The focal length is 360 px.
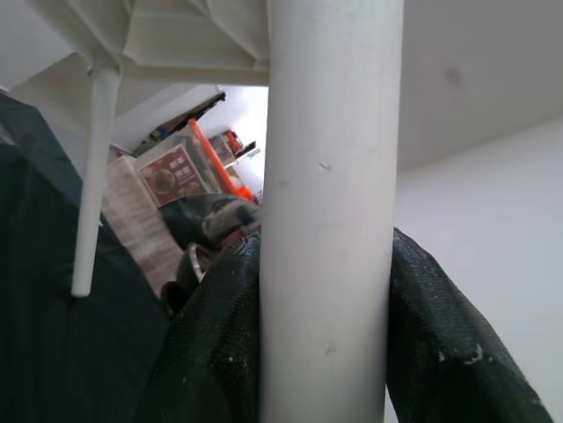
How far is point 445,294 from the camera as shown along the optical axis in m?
0.064

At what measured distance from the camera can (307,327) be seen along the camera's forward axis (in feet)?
0.217

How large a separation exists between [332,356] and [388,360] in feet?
0.040

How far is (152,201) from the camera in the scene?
129.0cm

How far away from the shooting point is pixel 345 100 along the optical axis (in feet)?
0.213

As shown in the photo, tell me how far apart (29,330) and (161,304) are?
0.446 m

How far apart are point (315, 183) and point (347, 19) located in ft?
0.099

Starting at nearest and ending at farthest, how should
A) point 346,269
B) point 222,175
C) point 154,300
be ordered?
1. point 346,269
2. point 154,300
3. point 222,175

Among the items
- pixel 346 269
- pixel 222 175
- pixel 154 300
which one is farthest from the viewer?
pixel 222 175

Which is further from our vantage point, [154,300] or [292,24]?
[154,300]

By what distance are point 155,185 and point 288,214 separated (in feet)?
4.336

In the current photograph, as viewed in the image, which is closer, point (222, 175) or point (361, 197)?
point (361, 197)

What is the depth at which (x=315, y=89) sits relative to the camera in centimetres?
6.5

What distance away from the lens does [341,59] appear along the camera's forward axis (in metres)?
0.065

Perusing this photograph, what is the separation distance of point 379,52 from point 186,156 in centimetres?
131.8

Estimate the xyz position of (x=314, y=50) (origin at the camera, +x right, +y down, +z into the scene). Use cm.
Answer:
(0.6, -2.8, 6.5)

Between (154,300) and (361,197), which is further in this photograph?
(154,300)

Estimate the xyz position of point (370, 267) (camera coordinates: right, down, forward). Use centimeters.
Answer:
(1.7, 1.1, 6.7)

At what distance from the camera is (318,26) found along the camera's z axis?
0.065m

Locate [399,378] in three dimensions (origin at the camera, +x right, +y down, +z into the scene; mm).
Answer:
(22, 32, 67)

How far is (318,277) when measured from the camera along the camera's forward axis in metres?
0.066

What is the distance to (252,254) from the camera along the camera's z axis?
0.076 meters

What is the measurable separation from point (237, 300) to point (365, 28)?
0.055m
